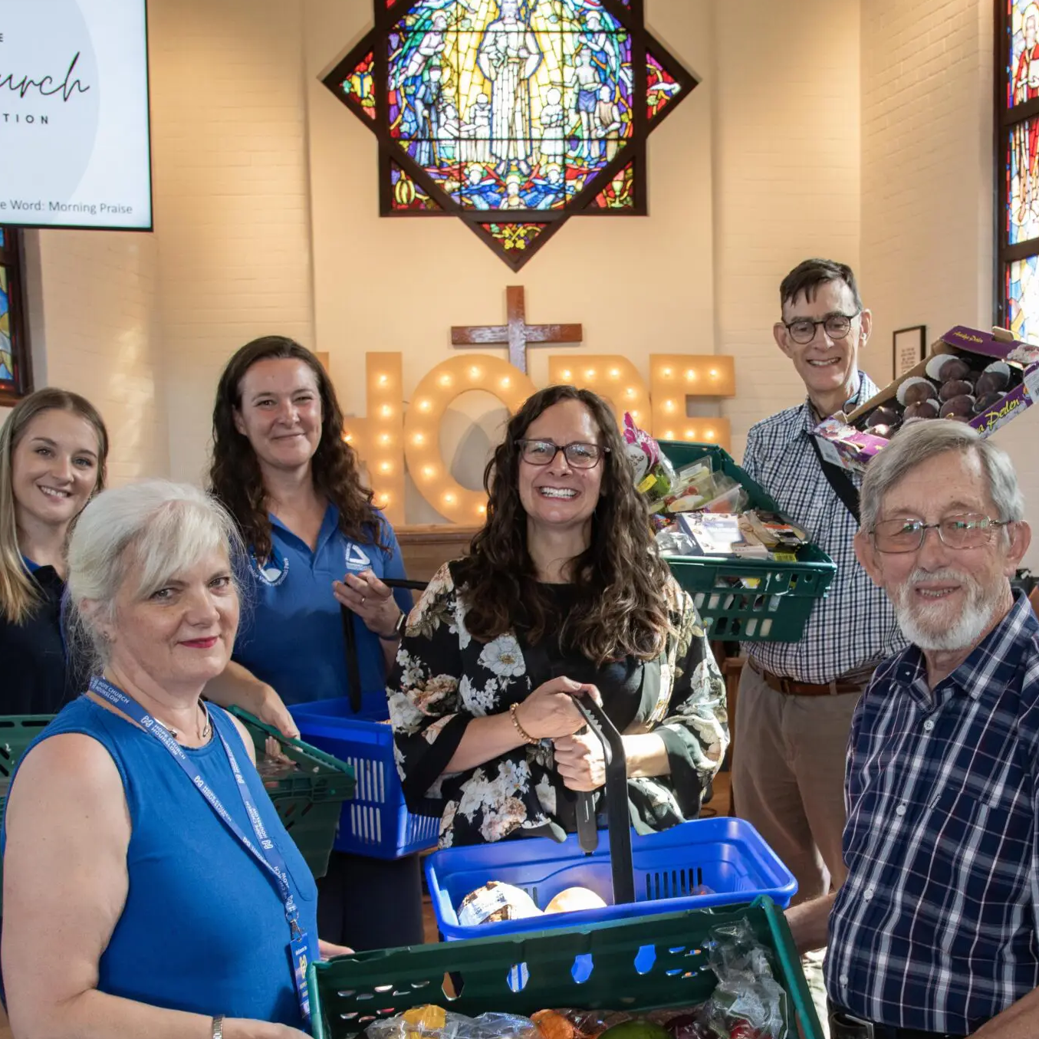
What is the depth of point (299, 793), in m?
2.031
